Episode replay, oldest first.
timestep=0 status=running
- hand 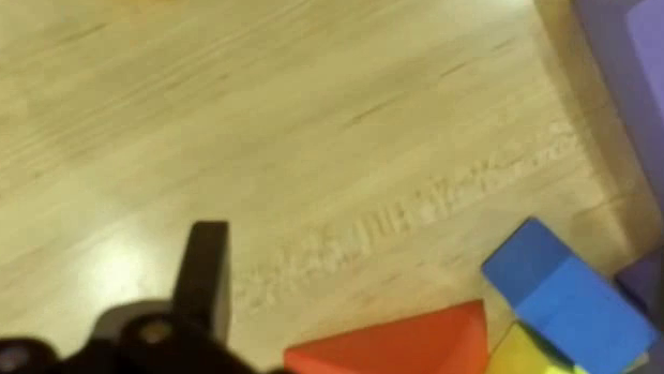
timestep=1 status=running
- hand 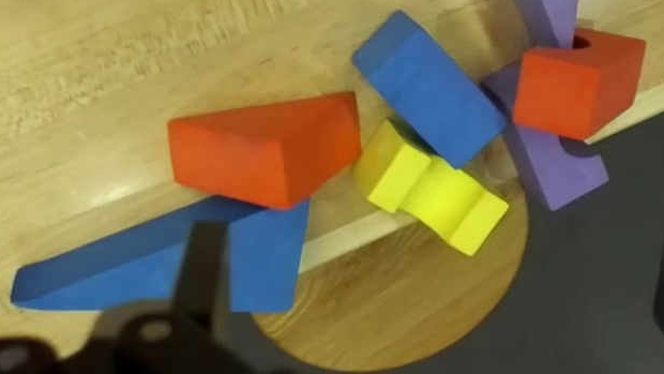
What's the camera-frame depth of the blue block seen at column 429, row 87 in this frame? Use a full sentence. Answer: The blue block seen at column 429, row 87 lies at roughly 39.0 cm from the camera.
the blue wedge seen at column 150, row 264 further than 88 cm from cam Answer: No.
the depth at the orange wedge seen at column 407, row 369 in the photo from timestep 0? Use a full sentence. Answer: The distance from the camera to the orange wedge seen at column 407, row 369 in the photo from timestep 0 comes out to 35.5 cm.
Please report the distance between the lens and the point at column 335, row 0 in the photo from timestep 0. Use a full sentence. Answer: Along the camera's viewing axis, the point at column 335, row 0 in the photo from timestep 0 is 31.1 cm out.
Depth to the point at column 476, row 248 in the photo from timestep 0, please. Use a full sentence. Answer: The point at column 476, row 248 in the photo from timestep 0 is at a depth of 38.1 cm.
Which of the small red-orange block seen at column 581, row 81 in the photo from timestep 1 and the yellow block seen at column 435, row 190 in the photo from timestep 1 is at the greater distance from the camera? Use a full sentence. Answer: Of the small red-orange block seen at column 581, row 81 in the photo from timestep 1 and the yellow block seen at column 435, row 190 in the photo from timestep 1, the more remote from the camera is the yellow block.
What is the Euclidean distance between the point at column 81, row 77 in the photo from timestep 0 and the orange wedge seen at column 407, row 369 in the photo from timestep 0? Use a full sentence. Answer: The Euclidean distance from the point at column 81, row 77 in the photo from timestep 0 to the orange wedge seen at column 407, row 369 in the photo from timestep 0 measures 18.8 cm.
